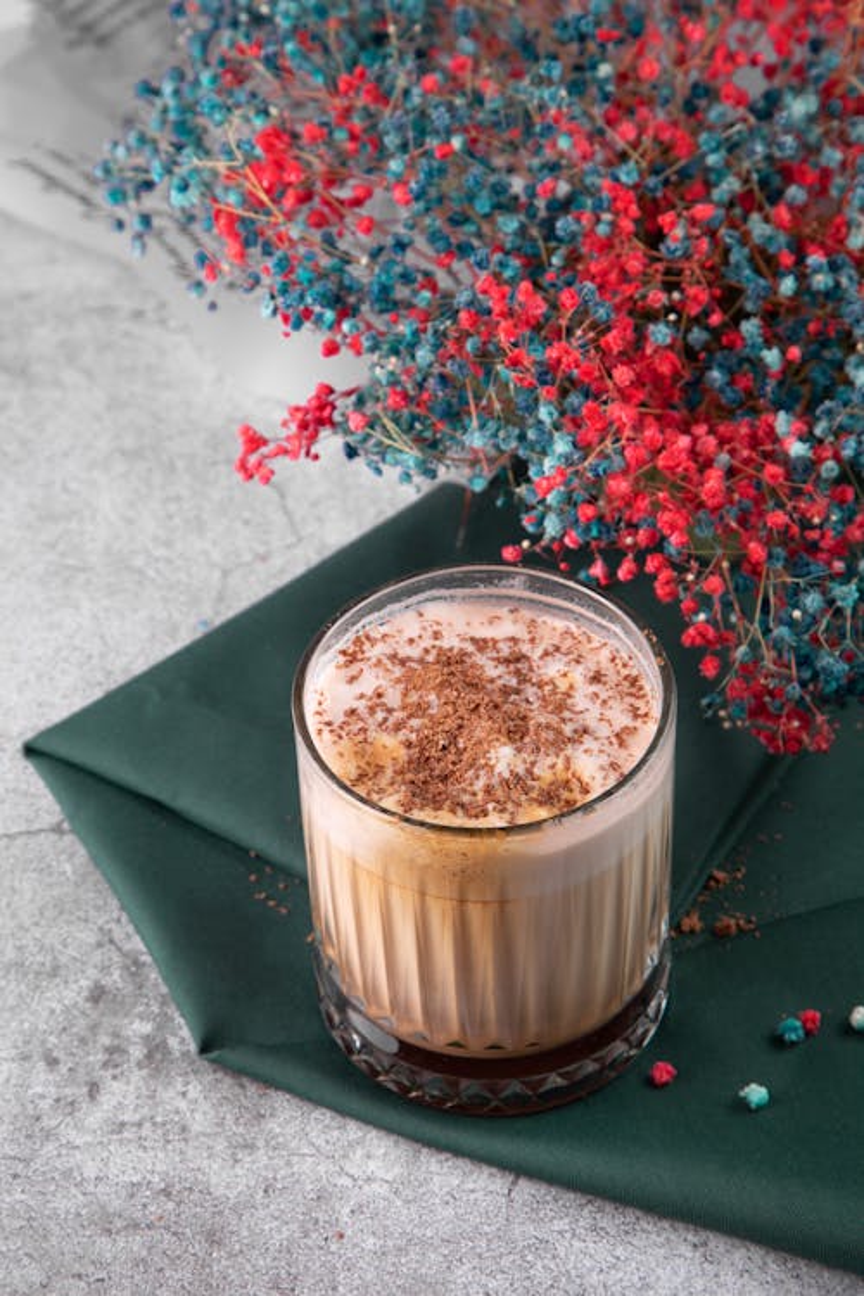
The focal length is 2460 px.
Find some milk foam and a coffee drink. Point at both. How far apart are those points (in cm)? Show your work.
Milk foam: at (514, 707), depth ≈ 54.1 cm
Coffee drink: at (488, 811), depth ≈ 51.7 cm
Gap in the image plane ≈ 2.2 cm
Depth gap = 54.1 - 51.7 = 2.4 cm
Distance = √(gap in the image plane² + depth gap²) = √(2.2² + 2.4²) = 3.3 cm
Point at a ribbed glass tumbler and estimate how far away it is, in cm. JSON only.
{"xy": [491, 902], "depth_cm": 52.1}
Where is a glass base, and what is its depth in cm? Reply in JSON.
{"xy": [493, 1073], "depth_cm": 55.3}
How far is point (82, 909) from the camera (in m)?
0.610
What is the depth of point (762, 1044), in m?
0.565
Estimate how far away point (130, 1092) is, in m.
0.567
